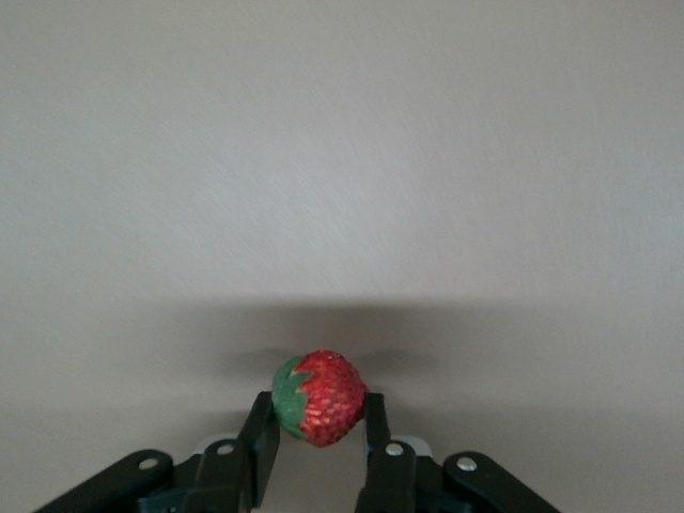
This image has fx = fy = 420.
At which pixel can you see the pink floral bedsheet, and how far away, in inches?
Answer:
I can't tell, because I don't see any pink floral bedsheet.
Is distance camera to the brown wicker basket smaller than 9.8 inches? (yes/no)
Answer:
I'd need a view that shows the brown wicker basket, and this one doesn't.
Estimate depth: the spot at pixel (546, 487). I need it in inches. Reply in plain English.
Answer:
About 7 inches from the camera.
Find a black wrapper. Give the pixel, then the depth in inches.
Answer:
I don't see the black wrapper anywhere in the frame.
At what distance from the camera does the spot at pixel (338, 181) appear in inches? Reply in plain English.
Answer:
About 7 inches from the camera.
